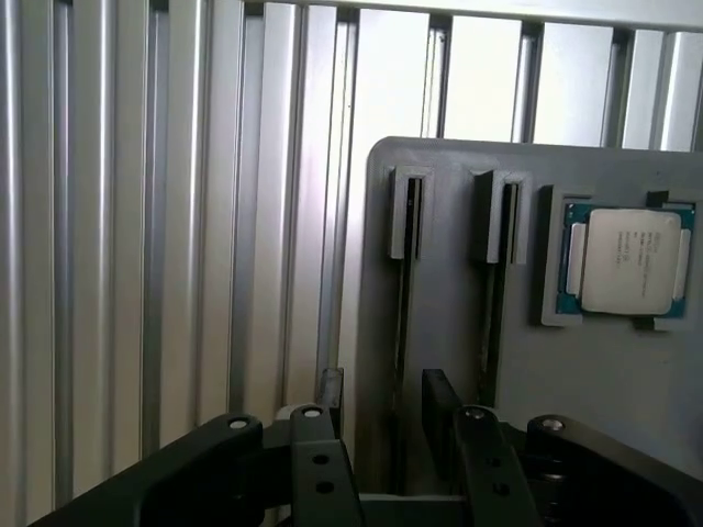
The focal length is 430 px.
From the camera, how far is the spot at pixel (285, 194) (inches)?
Roughly 7.5 in.
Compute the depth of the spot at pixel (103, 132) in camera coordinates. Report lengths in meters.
Depth: 0.187 m.
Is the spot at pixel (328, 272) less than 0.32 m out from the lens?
yes
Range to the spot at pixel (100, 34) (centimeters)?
Roughly 18.3 cm from the viewpoint.
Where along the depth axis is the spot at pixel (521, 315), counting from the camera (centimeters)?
The depth is 18.7 cm.
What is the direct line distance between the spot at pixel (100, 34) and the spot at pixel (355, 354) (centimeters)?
About 17.7 cm, straight-line.
